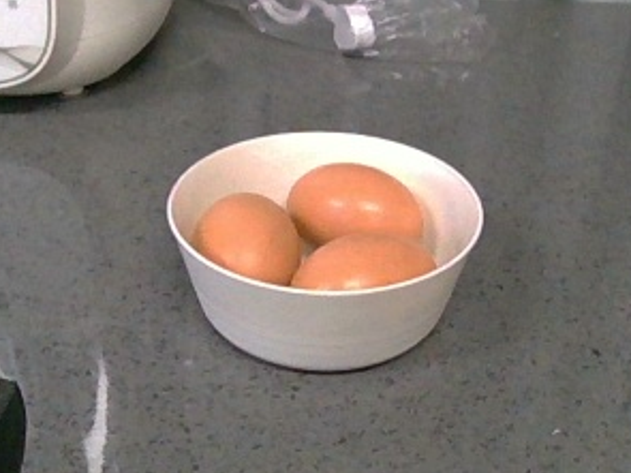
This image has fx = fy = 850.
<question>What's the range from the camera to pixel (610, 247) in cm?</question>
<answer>39.0 cm</answer>
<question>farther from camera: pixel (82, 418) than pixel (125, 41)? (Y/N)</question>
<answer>N</answer>
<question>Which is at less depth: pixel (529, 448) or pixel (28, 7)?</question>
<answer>pixel (529, 448)</answer>
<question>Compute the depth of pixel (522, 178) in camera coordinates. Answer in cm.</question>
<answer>44.5 cm</answer>
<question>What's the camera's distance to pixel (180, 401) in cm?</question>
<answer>29.9 cm</answer>
